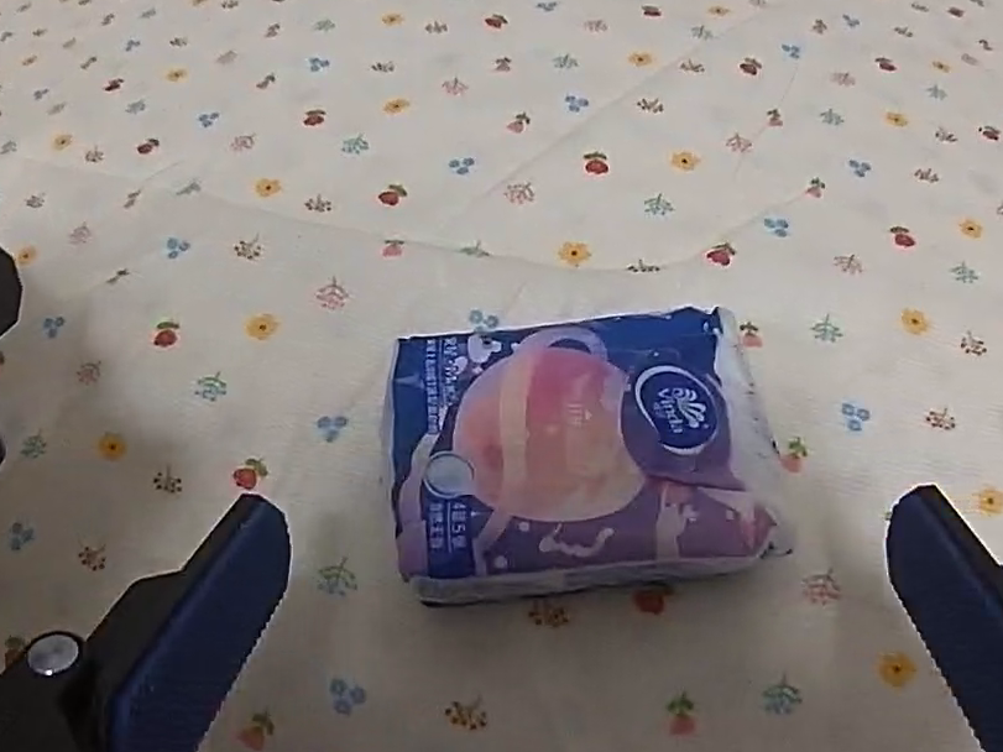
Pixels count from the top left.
<question>To pick up the packet near <601, 448>, how wide is it across, in meters? Number only.</question>
<answer>0.074</answer>
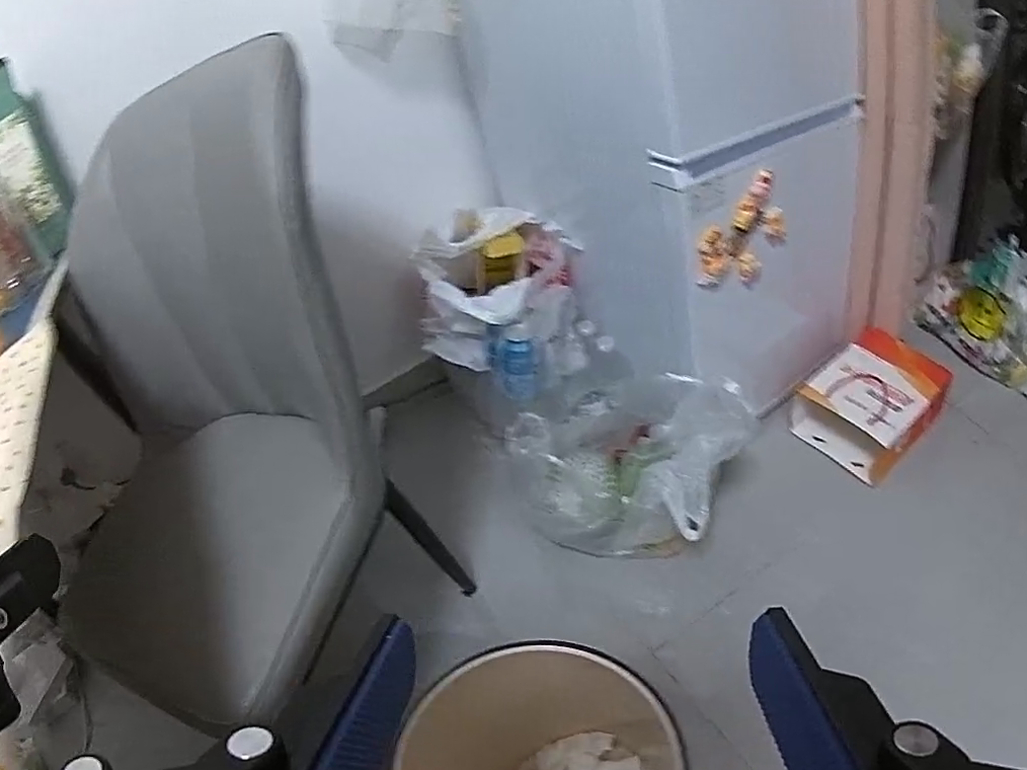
<question>To pick up the plastic bag near <621, 481>, how wide is it across, in meters? Number only.</question>
<answer>0.372</answer>
